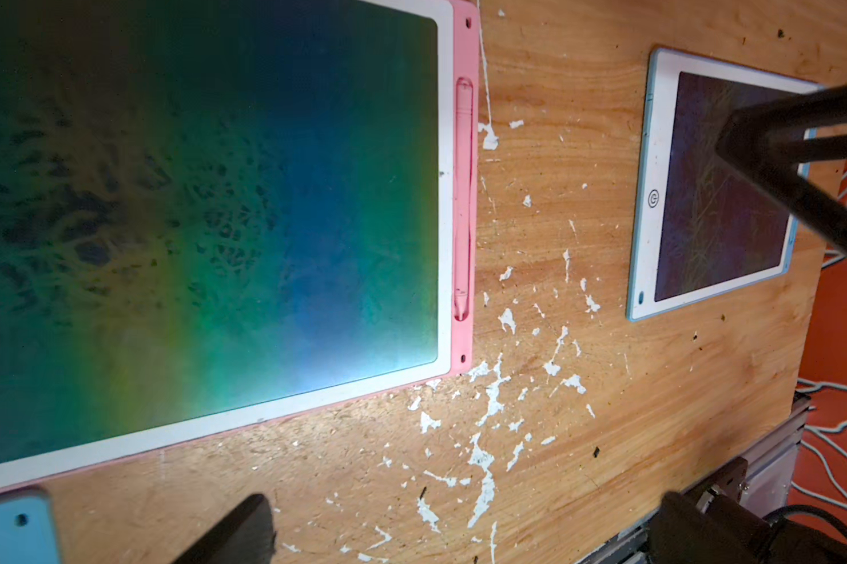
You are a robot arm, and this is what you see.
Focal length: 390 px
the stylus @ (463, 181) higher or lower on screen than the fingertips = higher
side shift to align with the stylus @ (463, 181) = right by 1 mm
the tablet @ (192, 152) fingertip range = 157 mm
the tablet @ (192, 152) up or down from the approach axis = up
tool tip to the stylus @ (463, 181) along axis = 153 mm
